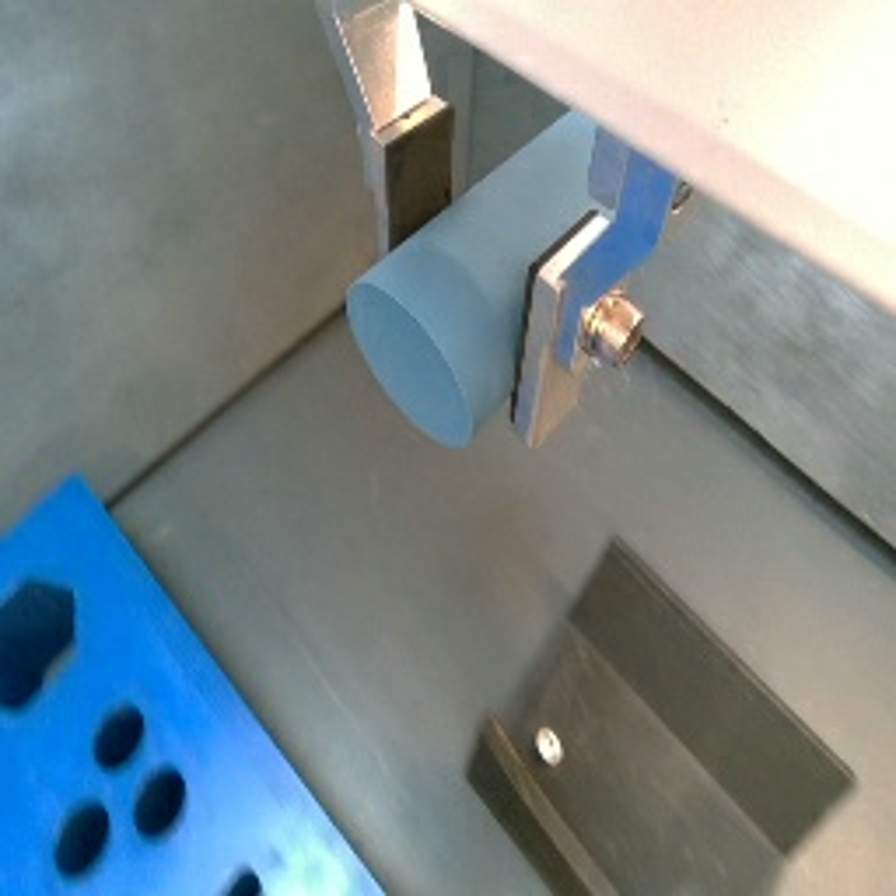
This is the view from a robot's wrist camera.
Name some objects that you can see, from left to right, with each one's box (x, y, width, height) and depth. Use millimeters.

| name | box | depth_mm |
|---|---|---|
| blue board with holes | [0, 480, 382, 416] | 202 |
| gray metal bracket | [469, 542, 385, 354] | 249 |

